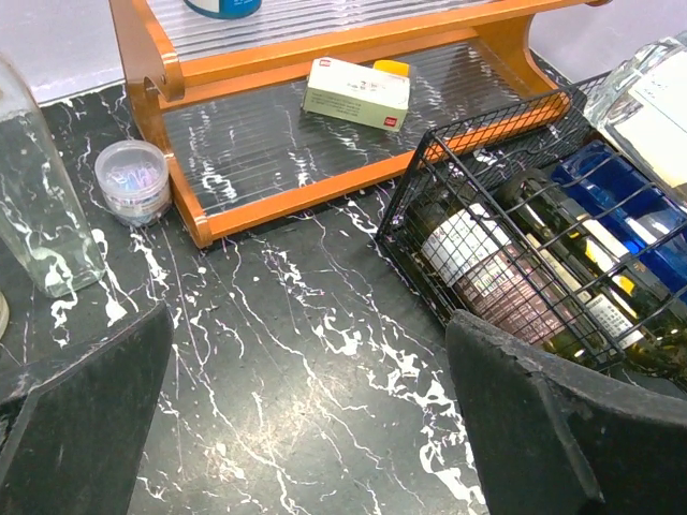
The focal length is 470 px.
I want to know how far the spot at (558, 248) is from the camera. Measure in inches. 16.6
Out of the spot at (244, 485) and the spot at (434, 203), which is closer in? spot at (244, 485)
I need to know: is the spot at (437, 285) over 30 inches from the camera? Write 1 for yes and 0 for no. 0
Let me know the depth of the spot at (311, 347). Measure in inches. 15.6
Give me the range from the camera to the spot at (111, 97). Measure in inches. 19.4
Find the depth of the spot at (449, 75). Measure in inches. 25.0
